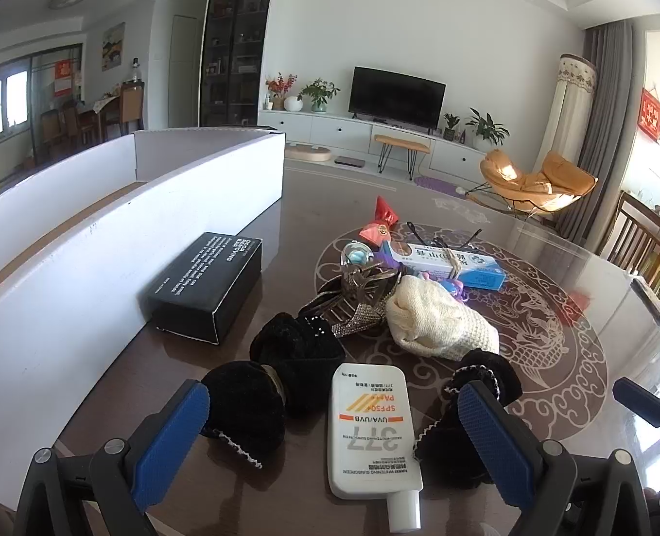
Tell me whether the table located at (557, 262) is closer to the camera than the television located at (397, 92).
yes
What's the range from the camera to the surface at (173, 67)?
130.4 inches
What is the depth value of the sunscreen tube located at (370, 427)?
6.0 inches
